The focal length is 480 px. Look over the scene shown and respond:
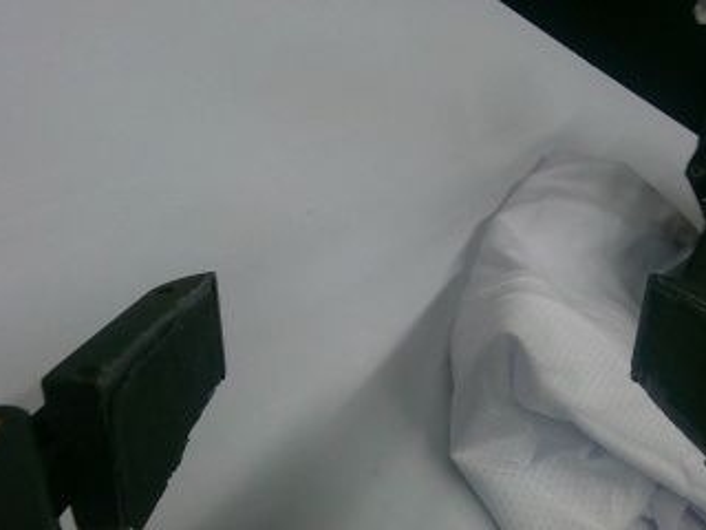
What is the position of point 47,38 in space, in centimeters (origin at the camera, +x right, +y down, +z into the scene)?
(-12.7, -9.5, 20.8)

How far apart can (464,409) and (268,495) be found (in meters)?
0.06

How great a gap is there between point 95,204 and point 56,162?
0.074ft

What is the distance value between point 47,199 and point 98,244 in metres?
0.02

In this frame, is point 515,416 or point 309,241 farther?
point 309,241

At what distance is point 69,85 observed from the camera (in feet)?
0.64

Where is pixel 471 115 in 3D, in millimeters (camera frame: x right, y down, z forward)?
(73, -92, 291)

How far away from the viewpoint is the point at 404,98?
0.28 meters

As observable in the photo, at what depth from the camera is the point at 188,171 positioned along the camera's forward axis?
0.616 ft

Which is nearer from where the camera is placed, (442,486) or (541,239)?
(442,486)

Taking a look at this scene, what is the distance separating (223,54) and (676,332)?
236 millimetres

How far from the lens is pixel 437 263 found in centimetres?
20.1

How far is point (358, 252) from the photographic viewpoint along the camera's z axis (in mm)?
191

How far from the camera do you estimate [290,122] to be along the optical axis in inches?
8.99

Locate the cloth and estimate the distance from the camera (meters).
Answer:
[548, 332], 0.140 meters

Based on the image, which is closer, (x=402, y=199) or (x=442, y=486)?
(x=442, y=486)

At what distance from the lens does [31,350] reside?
0.434ft

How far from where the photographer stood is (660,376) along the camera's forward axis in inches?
3.32
